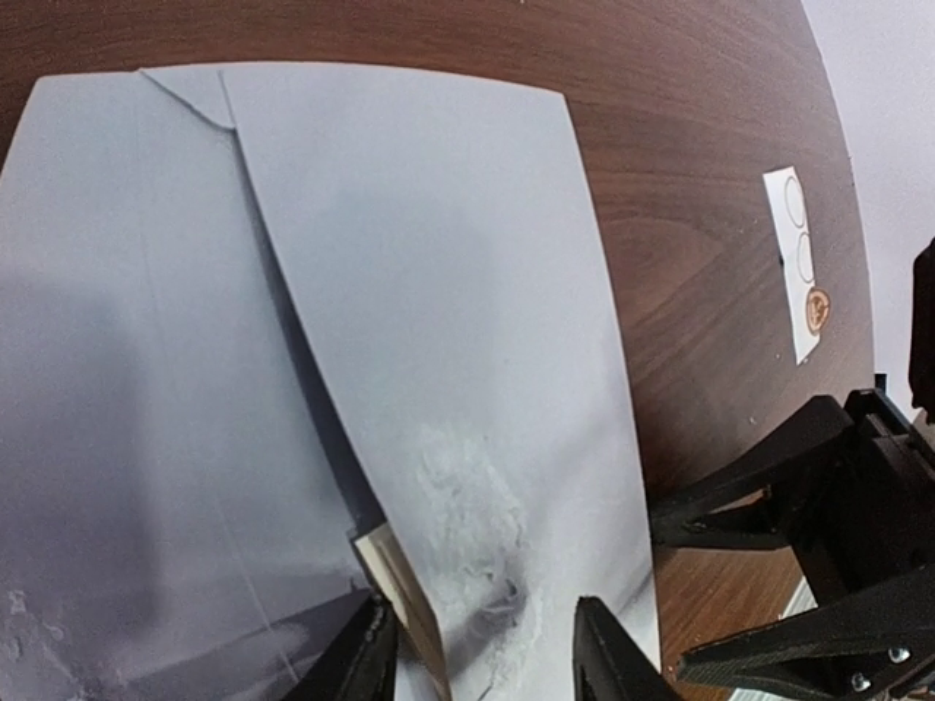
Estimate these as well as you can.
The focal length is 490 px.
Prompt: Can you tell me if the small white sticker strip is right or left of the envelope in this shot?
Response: right

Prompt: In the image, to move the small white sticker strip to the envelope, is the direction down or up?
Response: down

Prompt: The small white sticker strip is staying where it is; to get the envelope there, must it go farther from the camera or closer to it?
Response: farther

